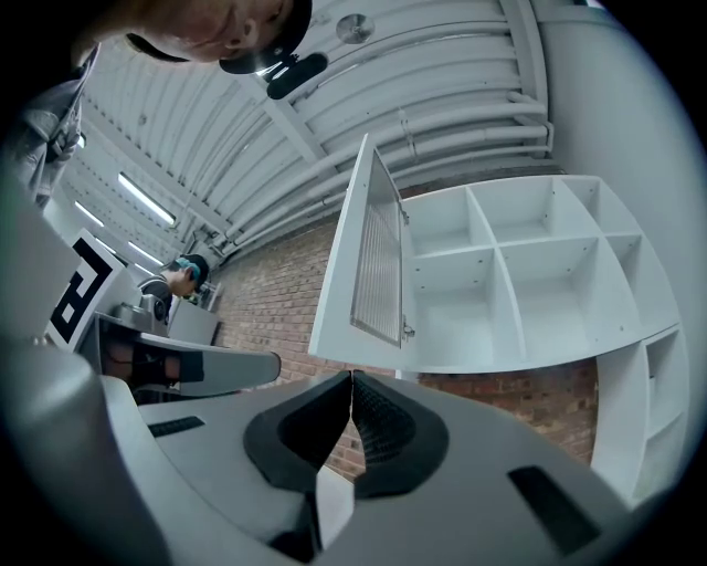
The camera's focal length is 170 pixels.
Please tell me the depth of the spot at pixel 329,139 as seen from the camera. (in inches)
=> about 47.1 inches
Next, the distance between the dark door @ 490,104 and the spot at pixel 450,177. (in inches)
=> I can't spot any dark door.
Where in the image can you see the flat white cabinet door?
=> 370,260
